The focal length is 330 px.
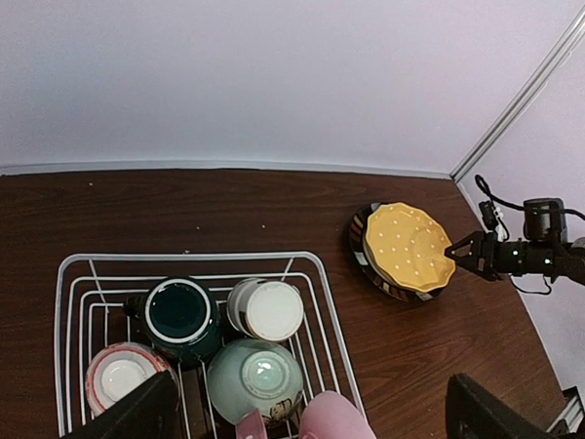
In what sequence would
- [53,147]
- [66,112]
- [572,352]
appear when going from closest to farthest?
[66,112] < [53,147] < [572,352]

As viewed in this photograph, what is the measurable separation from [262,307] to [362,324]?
0.747 feet

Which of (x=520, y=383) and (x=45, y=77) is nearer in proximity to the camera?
(x=45, y=77)

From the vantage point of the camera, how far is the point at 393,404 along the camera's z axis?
1.391 ft

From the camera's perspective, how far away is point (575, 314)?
557 millimetres

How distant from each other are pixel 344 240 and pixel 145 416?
537mm

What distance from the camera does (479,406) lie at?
0.067 meters

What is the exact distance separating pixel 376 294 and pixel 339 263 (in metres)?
0.083

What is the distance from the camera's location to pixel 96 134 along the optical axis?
19.10 inches

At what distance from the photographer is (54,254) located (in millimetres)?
397

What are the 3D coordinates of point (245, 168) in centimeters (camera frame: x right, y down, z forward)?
(-9.1, -9.9, 62.5)

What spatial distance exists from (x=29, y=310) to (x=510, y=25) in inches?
38.67

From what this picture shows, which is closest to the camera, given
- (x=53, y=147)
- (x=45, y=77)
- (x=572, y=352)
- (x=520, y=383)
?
(x=45, y=77)

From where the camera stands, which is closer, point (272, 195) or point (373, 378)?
point (373, 378)

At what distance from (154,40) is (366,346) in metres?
0.556

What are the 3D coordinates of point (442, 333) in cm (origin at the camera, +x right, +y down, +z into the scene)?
(27.2, 20.7, 53.1)

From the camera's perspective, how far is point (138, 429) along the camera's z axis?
0.069 meters

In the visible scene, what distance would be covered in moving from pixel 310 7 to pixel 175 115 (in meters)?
0.279

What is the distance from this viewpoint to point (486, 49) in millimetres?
548

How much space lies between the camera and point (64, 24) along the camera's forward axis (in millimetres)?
324

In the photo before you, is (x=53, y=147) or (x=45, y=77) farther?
(x=53, y=147)

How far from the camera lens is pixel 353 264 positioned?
56.4 centimetres

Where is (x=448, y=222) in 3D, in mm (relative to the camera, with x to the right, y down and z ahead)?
(377, 7, 736)
